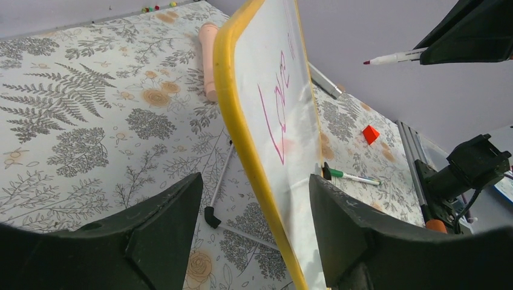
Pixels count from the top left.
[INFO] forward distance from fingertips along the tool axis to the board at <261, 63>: 30 mm
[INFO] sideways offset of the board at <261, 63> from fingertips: 4 mm right
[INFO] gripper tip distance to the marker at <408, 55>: 236 mm
